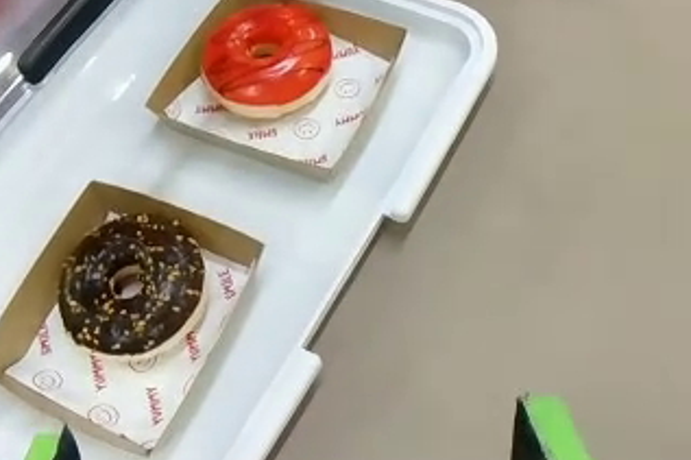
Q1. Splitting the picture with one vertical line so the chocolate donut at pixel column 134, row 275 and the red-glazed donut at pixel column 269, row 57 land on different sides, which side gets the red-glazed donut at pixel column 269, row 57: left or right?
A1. Right

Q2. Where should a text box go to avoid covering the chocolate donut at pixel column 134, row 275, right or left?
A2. Right

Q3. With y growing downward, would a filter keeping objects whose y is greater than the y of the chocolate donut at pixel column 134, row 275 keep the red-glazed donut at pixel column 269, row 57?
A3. No

